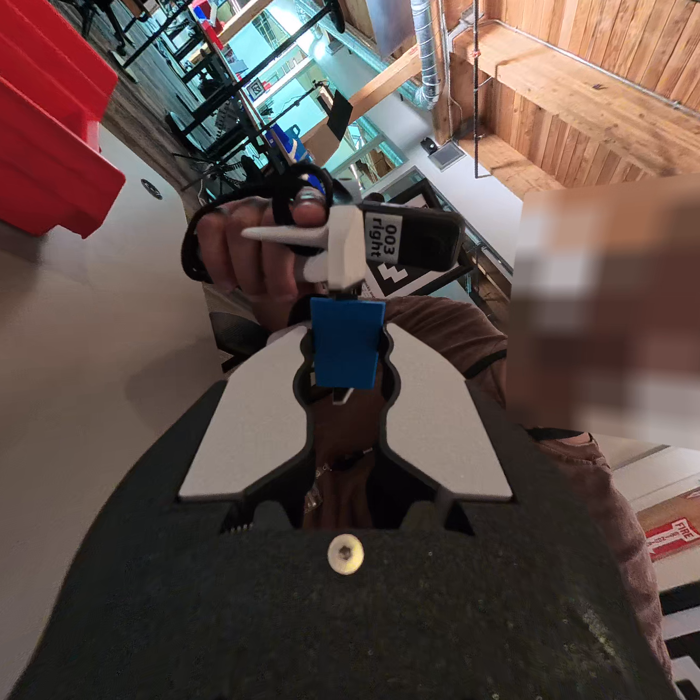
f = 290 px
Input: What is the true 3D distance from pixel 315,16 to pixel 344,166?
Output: I'd say 2.1 m.
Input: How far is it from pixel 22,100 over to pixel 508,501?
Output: approx 0.3 m
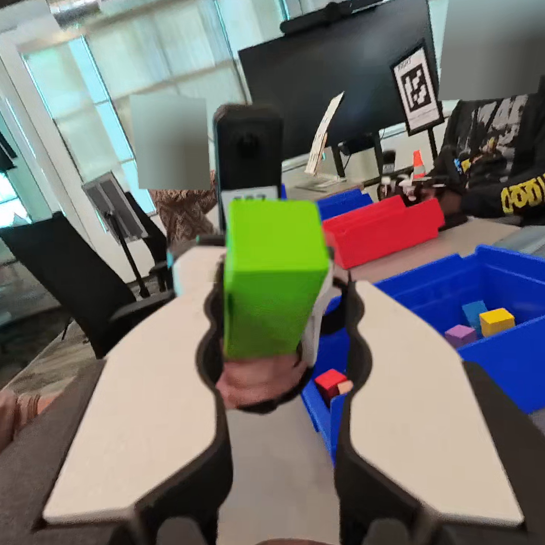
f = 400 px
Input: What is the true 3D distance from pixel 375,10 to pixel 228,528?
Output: I'd say 4.2 m.
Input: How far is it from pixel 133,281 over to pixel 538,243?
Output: approx 4.1 m
